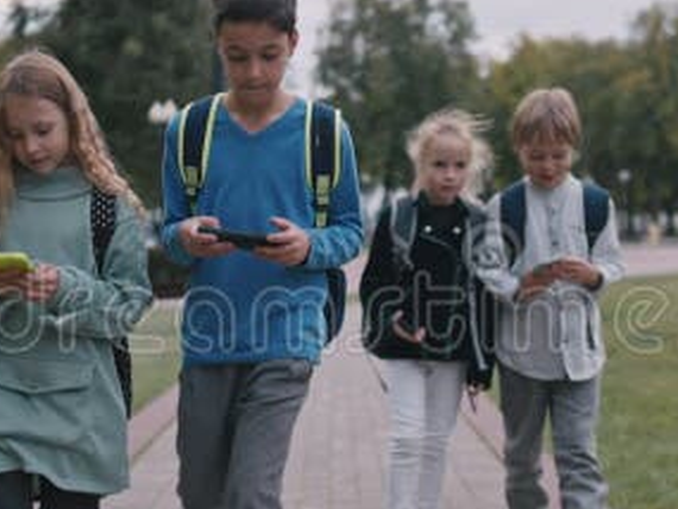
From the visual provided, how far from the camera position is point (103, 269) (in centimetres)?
359

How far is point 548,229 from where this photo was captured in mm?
4752

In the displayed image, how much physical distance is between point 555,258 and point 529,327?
281mm

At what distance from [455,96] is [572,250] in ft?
218

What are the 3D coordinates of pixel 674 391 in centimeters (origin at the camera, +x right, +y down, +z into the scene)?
(285, 116, 1042)

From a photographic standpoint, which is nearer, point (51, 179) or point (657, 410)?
point (51, 179)

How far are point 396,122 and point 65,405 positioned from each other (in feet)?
218

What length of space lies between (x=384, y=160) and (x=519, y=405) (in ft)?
205

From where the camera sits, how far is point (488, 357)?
483cm

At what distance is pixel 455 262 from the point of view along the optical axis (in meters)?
4.75

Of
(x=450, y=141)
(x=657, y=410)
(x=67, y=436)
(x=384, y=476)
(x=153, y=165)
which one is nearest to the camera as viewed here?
(x=67, y=436)

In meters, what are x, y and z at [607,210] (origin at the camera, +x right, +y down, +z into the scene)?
(1.02, -0.17, 4.68)

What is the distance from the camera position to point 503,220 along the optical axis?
4.80m

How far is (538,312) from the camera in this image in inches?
184

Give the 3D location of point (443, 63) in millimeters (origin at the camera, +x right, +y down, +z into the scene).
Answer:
(5945, -10851, 70217)

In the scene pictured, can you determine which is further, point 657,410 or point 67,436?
point 657,410

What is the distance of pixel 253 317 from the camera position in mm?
3523

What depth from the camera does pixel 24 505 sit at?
3.40 m

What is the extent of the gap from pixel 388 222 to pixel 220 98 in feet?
4.18

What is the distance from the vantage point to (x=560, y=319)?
15.2ft

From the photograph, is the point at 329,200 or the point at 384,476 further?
the point at 384,476

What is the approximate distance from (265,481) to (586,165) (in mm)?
77984

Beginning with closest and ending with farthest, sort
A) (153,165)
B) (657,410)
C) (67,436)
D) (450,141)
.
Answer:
(67,436), (450,141), (657,410), (153,165)
